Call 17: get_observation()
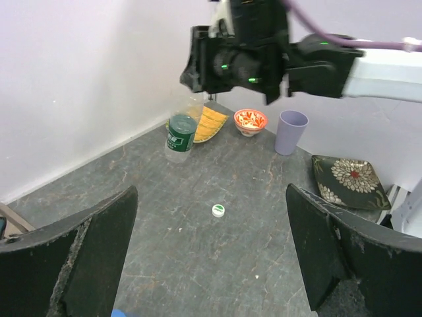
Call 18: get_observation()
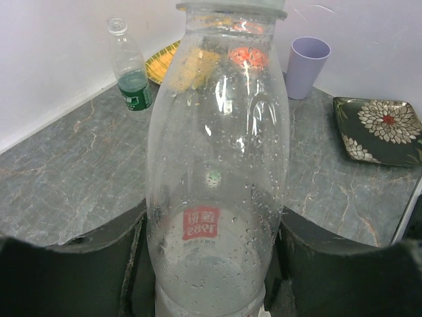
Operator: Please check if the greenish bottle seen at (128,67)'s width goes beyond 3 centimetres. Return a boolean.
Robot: True
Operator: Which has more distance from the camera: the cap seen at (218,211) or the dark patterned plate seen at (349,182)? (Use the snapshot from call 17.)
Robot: The dark patterned plate
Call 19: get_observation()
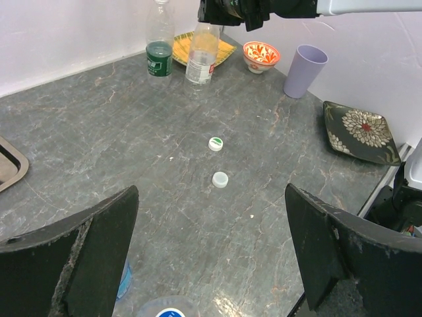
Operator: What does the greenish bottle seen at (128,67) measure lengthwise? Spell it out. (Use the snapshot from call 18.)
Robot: Eighteen centimetres
